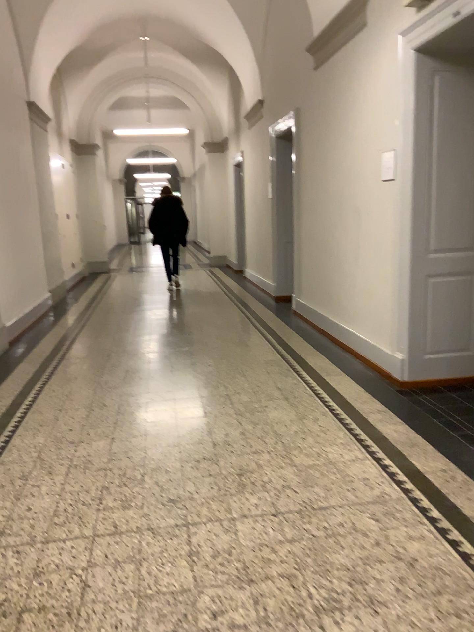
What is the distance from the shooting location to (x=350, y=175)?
4.59 metres

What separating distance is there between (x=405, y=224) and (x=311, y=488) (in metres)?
2.04

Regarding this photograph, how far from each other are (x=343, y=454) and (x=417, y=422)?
0.67m

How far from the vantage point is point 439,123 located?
3.62 metres

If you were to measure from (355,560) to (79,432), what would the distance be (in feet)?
6.38

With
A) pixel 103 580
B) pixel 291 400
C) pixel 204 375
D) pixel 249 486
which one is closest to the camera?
pixel 103 580

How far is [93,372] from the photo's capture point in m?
4.45

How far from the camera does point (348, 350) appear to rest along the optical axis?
4836mm

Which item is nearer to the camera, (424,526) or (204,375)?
(424,526)

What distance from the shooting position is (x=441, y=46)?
3.42 metres

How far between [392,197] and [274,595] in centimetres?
287

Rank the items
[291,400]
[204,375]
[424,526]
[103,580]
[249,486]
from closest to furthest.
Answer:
[103,580] < [424,526] < [249,486] < [291,400] < [204,375]

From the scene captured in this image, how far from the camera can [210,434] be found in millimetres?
3205

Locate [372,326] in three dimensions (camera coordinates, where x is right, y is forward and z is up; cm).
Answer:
(116, 447, -14)

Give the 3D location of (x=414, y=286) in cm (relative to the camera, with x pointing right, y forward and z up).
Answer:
(128, 377, 16)

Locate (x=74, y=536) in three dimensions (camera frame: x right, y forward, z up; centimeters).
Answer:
(-69, 223, -96)

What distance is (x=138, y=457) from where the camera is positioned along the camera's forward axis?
9.66 feet

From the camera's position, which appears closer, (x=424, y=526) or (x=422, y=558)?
(x=422, y=558)

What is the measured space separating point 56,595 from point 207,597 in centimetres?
55

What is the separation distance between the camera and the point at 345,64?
180 inches

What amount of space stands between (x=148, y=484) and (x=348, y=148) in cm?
333

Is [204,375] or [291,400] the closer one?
[291,400]

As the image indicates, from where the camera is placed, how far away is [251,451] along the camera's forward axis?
2.96m
